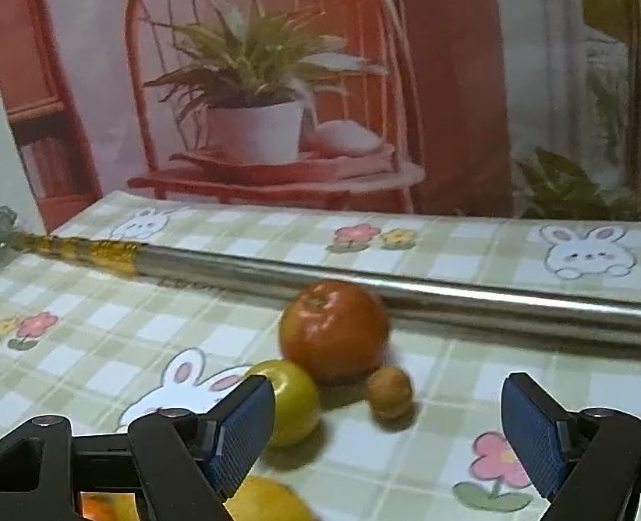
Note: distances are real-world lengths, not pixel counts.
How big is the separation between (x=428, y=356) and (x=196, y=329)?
0.188 meters

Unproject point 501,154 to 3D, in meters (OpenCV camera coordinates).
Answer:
(0.224, -0.133, 0.698)

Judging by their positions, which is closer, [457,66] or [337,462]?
[337,462]

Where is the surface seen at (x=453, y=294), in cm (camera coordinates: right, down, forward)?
(8.8, 2.3, 38.1)

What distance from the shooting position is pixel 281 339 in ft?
1.173

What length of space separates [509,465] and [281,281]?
0.767 ft

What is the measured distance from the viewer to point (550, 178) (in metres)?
0.687

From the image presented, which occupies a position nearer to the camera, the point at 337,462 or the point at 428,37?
the point at 337,462

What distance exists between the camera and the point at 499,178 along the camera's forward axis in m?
0.715

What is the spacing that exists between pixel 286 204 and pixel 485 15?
391mm

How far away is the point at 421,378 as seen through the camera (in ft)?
1.171

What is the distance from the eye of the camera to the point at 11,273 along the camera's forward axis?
625 millimetres

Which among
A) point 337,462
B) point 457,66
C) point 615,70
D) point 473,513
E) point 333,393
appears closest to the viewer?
point 473,513

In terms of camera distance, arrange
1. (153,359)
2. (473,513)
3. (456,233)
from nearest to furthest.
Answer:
1. (473,513)
2. (153,359)
3. (456,233)

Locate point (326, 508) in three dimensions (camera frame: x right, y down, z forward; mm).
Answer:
(1, 129, 287)

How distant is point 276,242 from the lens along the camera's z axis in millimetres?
560

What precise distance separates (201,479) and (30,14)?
39.44 inches

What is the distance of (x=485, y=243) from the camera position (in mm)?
487

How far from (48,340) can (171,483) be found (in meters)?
0.468

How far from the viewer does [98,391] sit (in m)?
0.413

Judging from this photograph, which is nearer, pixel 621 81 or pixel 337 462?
pixel 337 462

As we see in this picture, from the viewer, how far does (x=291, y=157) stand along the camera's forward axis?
31.83 inches

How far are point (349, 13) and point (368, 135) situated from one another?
0.534ft
